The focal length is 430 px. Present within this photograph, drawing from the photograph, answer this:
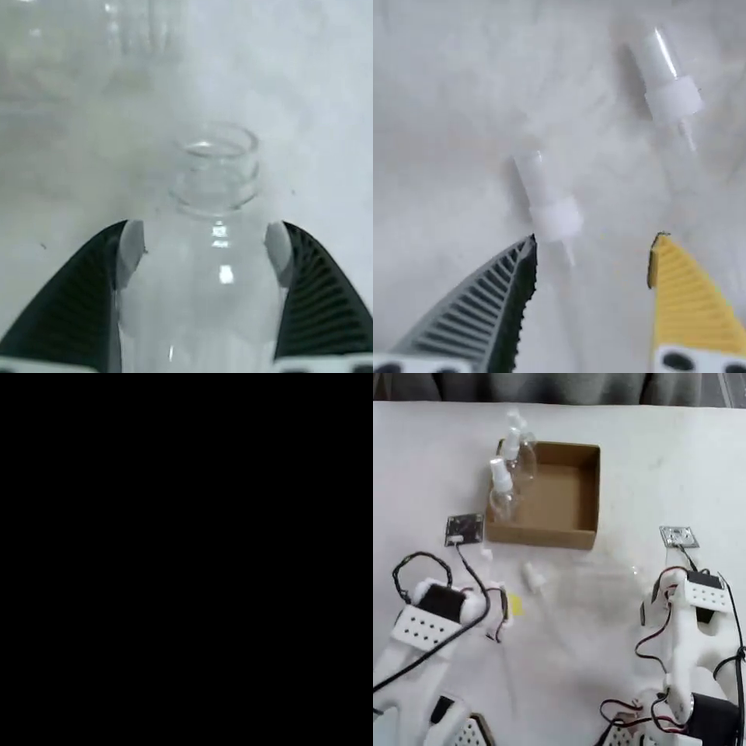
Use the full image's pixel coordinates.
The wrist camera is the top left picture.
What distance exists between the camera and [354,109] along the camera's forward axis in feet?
0.394

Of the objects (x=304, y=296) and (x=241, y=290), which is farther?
(x=241, y=290)

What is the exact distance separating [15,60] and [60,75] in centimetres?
1.3

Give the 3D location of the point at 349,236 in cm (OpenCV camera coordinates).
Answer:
(5.1, 1.6, 13.4)

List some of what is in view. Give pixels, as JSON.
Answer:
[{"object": "clear bottle", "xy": [215, 272]}]

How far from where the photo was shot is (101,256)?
0.116 meters

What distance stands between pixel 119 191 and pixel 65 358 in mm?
63

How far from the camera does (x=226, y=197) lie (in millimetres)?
135

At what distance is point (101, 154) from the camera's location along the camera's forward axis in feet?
0.438

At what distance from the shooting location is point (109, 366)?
0.085 metres

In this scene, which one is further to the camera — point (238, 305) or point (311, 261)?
point (238, 305)

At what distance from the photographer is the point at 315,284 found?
0.342ft

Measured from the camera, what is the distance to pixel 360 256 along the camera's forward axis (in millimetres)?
136

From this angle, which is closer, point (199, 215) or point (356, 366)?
point (356, 366)

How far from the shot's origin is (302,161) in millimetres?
127

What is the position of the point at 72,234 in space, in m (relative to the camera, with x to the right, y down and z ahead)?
(-0.037, 0.016, 0.145)
